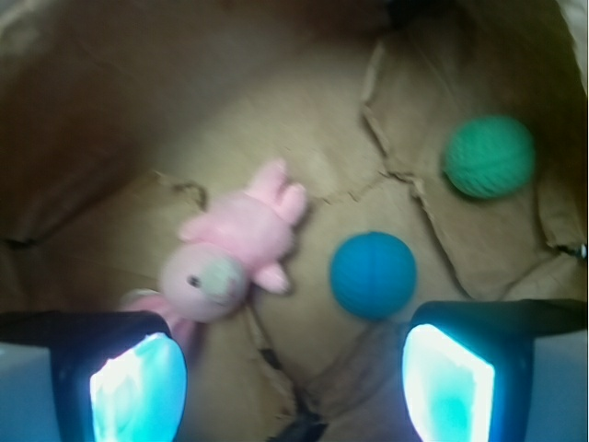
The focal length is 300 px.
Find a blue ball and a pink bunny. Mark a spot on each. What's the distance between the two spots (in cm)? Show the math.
Blue ball: pixel (373, 272), depth ≈ 12.5 cm
Pink bunny: pixel (234, 248), depth ≈ 12.6 cm
Offset across the image ≈ 5.8 cm
Depth offset = 12.6 - 12.5 = 0.1 cm
Total distance = sqrt(offset across the image^2 + depth offset^2) = sqrt(5.8^2 + 0.1^2) = 5.8 cm
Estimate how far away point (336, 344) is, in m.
0.154
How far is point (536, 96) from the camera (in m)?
0.133
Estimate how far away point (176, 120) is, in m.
0.157
